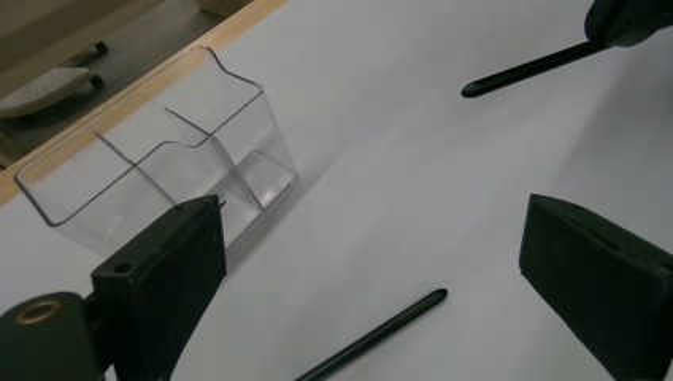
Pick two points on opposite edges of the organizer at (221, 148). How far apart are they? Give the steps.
Real span ≈ 12.4 cm
Edge pixels: (76, 240), (269, 106)
Apparent span = √((269 − 76)² + (240 − 106)²) = 235 px
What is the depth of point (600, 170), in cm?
23.0
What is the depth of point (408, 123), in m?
0.289
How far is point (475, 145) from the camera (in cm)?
26.2
